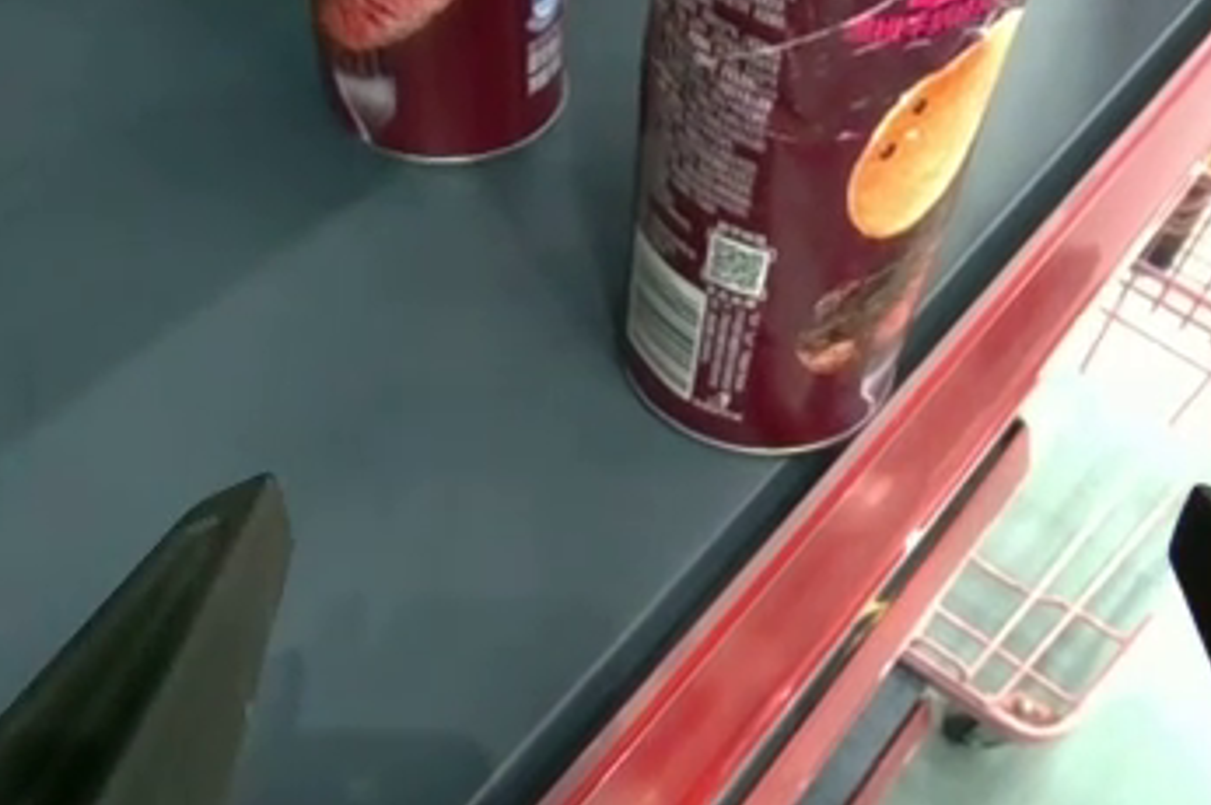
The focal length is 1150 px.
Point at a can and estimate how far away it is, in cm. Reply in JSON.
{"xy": [831, 29], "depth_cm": 18.4}
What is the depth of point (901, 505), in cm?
27.6
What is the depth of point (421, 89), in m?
0.280
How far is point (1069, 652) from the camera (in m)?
1.282
